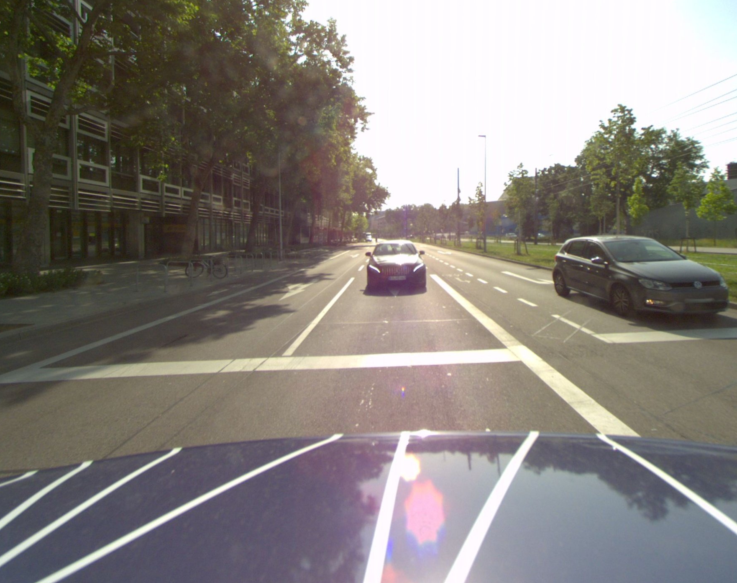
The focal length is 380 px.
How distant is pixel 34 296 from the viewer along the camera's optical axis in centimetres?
1213

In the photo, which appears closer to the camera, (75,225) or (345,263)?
(345,263)

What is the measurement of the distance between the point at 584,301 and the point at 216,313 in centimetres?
874

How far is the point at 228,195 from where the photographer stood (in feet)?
134

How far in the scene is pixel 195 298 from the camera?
486 inches

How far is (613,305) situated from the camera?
669 centimetres

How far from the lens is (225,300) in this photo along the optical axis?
11715 mm

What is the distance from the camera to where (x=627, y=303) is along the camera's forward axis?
622 cm

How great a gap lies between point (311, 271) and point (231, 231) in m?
25.8

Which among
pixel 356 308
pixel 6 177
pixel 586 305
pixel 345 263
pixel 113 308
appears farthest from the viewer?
pixel 345 263

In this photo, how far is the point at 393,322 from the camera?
25.0ft

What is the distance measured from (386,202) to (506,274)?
58.4 m

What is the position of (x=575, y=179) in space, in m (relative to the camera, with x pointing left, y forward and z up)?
(-35.53, 60.08, 19.07)

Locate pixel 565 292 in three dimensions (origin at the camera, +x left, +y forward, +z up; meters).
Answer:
(-4.67, 8.61, -0.04)

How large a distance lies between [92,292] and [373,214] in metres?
62.4

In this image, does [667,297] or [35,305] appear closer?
[667,297]

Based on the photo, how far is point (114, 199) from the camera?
22.6 meters

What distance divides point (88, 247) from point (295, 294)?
22.2m

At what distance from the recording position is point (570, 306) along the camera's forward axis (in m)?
8.26

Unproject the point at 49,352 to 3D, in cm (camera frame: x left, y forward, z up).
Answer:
(512, 694, -92)

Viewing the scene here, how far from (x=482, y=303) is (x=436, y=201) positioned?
48.8 m

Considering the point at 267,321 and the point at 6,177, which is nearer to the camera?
the point at 267,321

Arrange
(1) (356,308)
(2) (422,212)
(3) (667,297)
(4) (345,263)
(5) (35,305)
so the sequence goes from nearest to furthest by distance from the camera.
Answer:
1. (3) (667,297)
2. (1) (356,308)
3. (5) (35,305)
4. (4) (345,263)
5. (2) (422,212)
